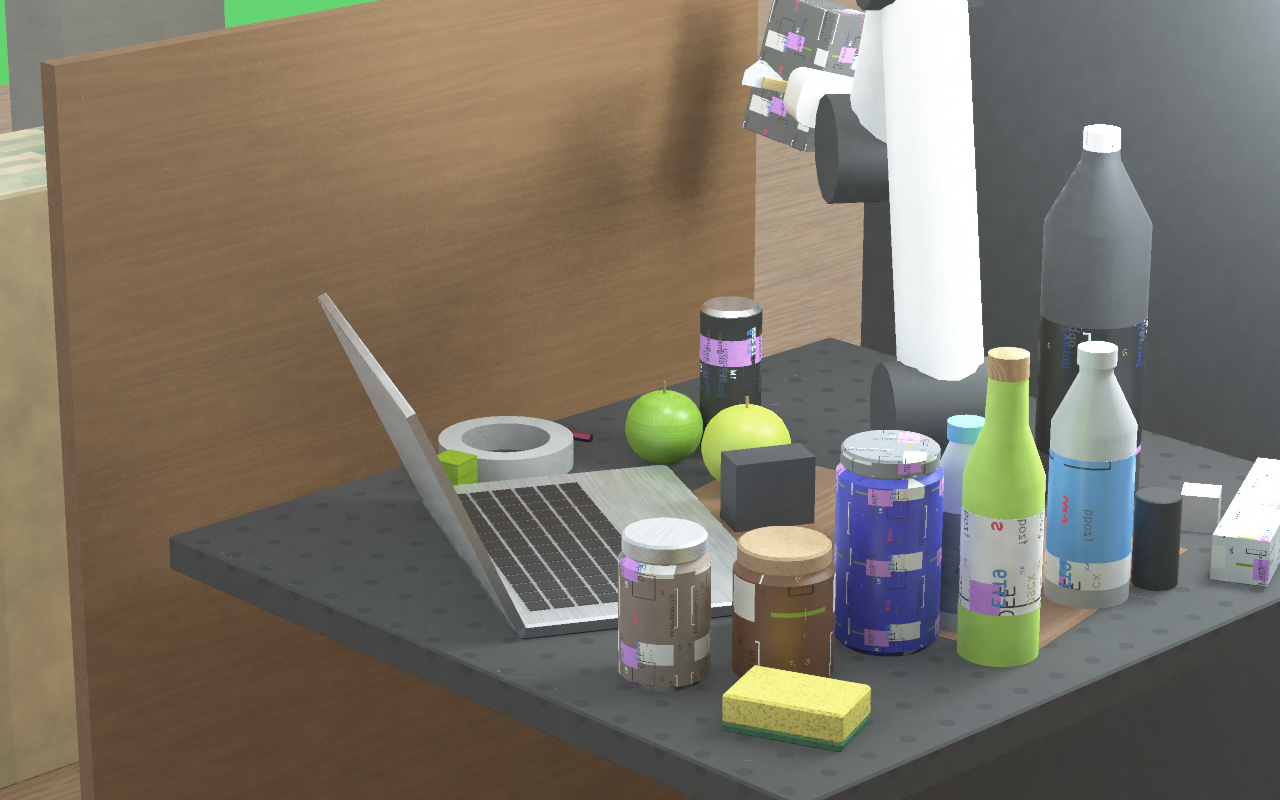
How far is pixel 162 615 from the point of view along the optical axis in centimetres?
286.6

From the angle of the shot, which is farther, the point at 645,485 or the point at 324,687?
the point at 324,687

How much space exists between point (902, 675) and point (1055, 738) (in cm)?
79.7

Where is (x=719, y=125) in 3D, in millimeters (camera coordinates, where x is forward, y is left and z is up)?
(3209, -76, 262)

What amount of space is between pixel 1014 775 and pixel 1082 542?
75.0 centimetres

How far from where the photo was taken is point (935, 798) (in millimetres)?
3335

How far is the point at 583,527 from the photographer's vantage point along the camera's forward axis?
2.69 m

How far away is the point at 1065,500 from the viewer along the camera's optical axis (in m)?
2.54

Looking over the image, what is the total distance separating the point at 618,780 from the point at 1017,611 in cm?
95.9

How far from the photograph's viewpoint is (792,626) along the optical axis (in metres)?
2.39

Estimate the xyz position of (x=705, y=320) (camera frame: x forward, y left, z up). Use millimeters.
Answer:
(2850, -56, 68)

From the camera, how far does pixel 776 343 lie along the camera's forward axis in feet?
18.43

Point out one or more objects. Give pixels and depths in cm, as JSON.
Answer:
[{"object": "jar", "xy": [664, 604], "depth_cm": 238.2}, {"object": "laptop", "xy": [539, 521], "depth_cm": 270.4}]

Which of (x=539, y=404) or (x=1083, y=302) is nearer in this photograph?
(x=1083, y=302)

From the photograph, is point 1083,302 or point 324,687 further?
point 324,687

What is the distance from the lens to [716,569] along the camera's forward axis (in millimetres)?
2605

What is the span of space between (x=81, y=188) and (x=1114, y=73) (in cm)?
91.8

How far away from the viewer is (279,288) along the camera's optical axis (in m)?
2.87
